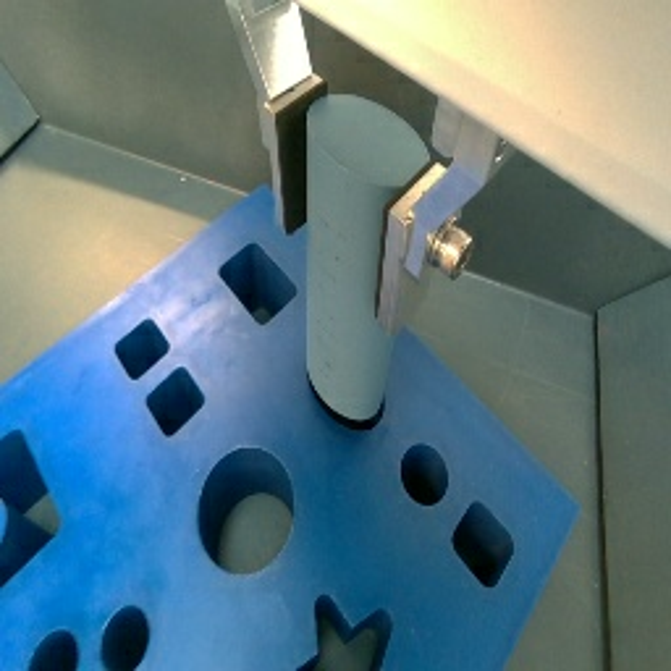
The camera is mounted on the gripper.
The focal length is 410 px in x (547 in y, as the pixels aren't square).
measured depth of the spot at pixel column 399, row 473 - 7.6 inches
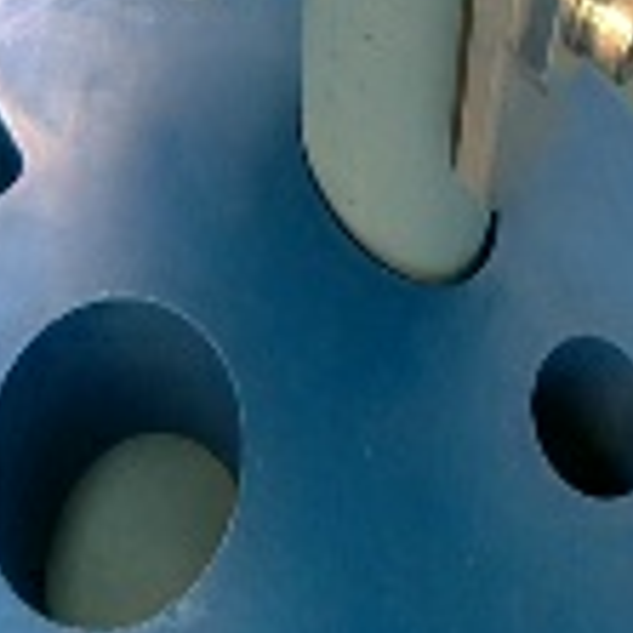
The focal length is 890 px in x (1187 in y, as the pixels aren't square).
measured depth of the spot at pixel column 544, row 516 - 5.8 inches
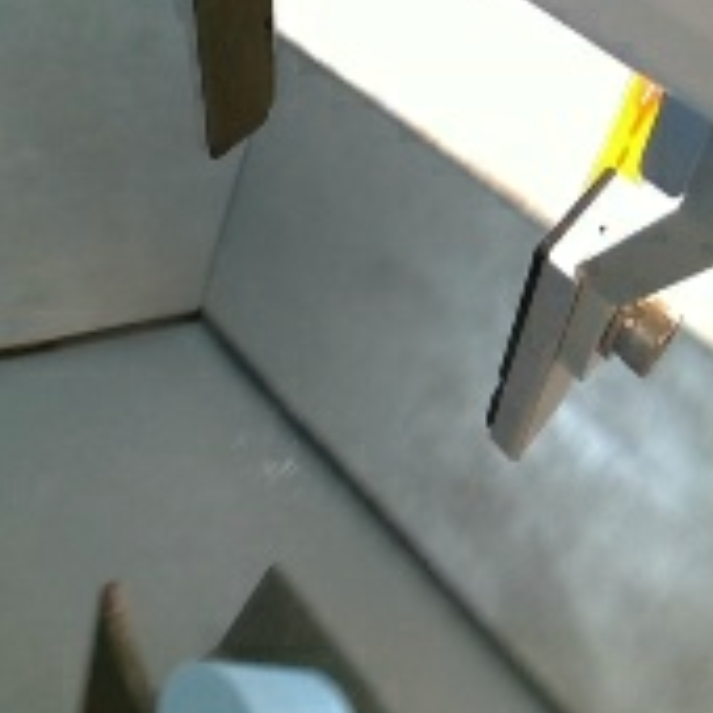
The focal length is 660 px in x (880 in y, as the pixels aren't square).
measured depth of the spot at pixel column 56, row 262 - 16.7 inches
